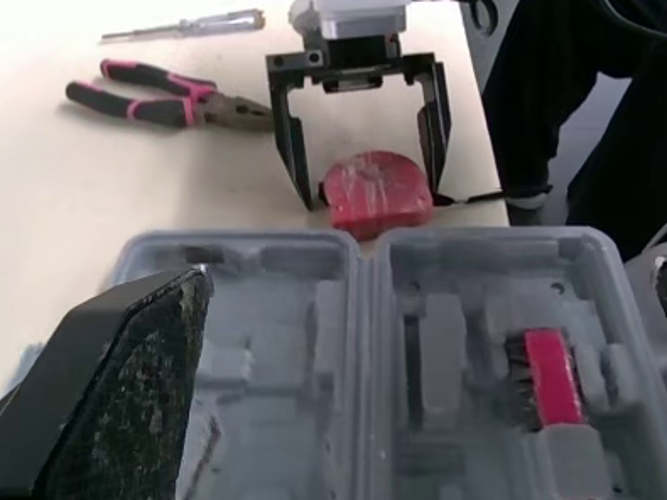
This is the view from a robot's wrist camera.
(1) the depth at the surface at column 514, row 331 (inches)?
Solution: 11.1
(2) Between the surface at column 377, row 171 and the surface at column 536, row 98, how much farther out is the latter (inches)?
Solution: 23.0
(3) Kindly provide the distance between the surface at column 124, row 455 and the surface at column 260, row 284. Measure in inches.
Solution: 9.7
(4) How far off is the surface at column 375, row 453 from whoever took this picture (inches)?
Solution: 9.7
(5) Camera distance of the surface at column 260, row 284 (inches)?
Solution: 12.5
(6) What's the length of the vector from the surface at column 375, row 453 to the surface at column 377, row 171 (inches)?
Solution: 6.4
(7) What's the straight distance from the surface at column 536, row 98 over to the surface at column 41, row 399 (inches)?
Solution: 38.0
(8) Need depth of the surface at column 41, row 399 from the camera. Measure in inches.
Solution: 2.5
